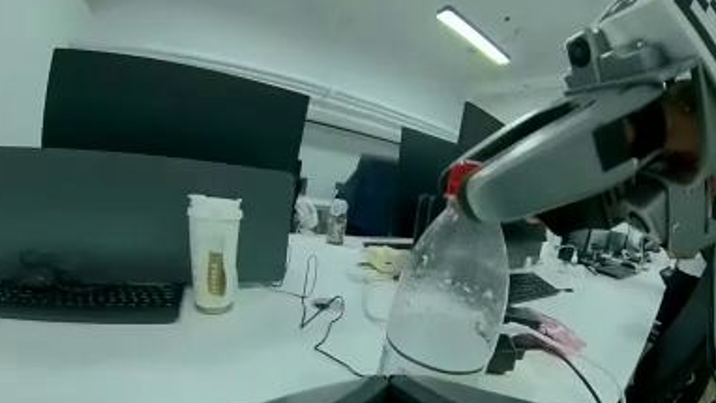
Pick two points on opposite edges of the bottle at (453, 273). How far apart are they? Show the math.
Physical size ~ 5.7 cm
Edge pixels: (407, 262), (507, 287)
Apparent size = sqrt((507 - 407)**2 + (287 - 262)**2) = 103 px
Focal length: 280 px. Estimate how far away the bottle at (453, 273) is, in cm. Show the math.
Depth = focal length * physical size / apparent size = 280 * 5.7 / 103 = 15.5 cm
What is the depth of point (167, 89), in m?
0.47
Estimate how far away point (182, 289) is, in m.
0.47
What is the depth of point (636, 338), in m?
0.55
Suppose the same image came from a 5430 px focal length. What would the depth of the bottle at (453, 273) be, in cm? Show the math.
Depth = focal length * physical size / apparent size = 5430 * 5.7 / 103 = 300.5 cm
